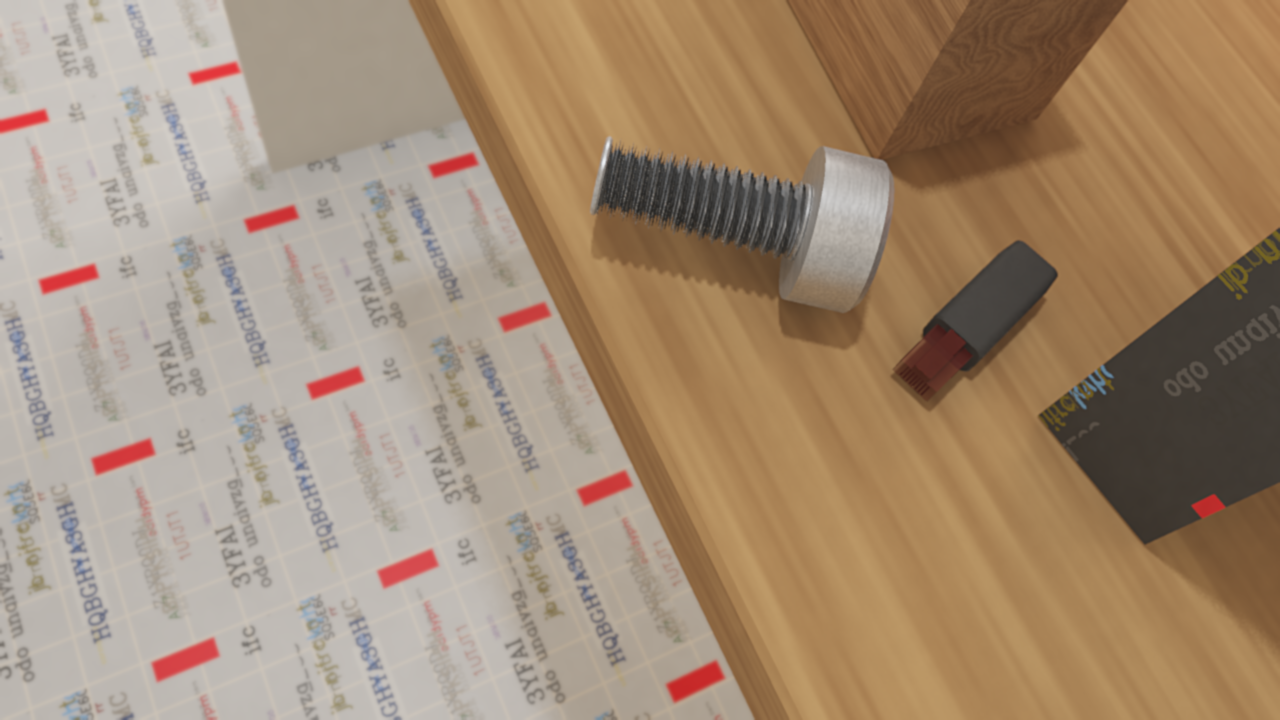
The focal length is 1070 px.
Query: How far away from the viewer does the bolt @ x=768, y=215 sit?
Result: Maybe 25.5 cm.
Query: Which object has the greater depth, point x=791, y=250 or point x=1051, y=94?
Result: Point x=1051, y=94 is the more distant one.
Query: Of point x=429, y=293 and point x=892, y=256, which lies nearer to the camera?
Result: Closer: point x=892, y=256
